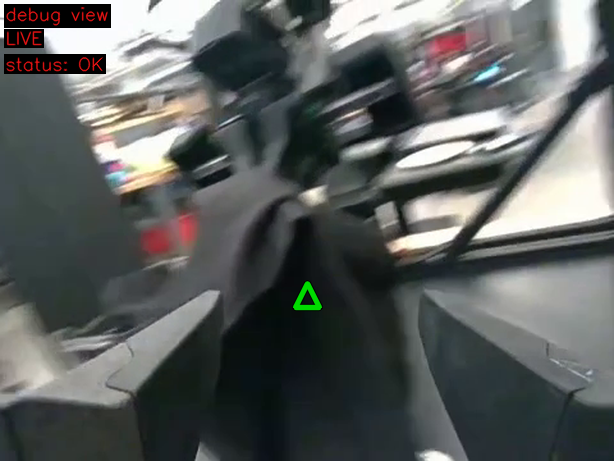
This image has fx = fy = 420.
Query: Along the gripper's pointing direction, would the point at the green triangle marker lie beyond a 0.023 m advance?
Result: Yes.
